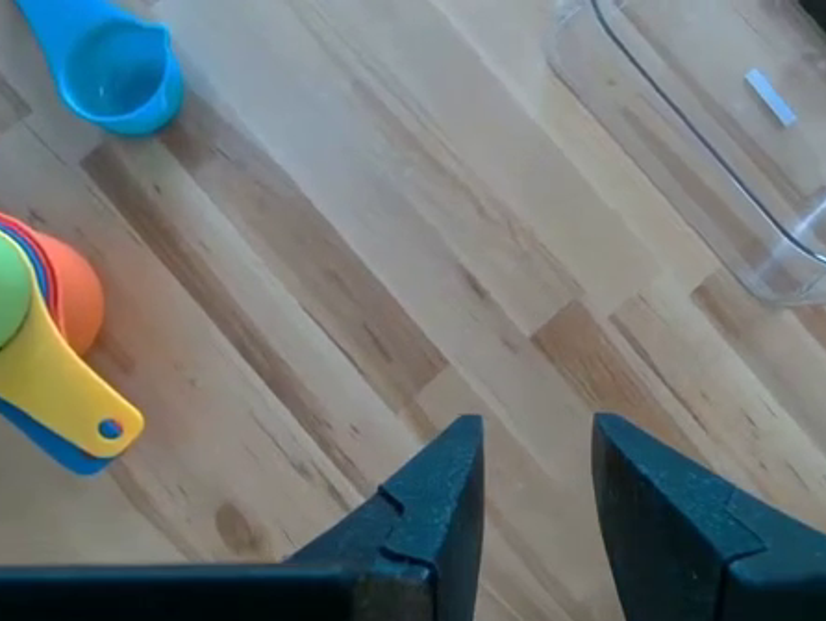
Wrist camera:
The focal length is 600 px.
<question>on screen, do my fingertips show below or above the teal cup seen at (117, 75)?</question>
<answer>below</answer>
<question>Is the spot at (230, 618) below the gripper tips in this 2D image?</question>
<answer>yes</answer>
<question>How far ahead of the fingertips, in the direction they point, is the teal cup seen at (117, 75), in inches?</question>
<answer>11.0</answer>
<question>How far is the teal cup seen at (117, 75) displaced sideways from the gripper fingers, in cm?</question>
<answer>left: 22.5</answer>
